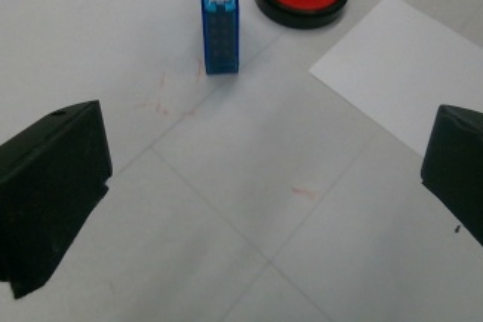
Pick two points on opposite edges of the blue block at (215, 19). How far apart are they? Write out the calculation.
Real size ≈ 2.0 cm
Edges: (203, 20), (238, 18)
Apparent size = sqrt((238 - 203)^2 + (20 - 18)^2) = 35 px
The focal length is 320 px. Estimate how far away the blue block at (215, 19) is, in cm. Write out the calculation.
Depth = focal length * real size / apparent size = 320 * 2.0 / 35 = 18.3 cm
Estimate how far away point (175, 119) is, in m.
0.193
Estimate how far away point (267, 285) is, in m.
0.158
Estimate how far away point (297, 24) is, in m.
0.222
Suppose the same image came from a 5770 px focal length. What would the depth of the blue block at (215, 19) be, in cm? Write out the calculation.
Depth = focal length * real size / apparent size = 5770 * 2.0 / 35 = 329.7 cm
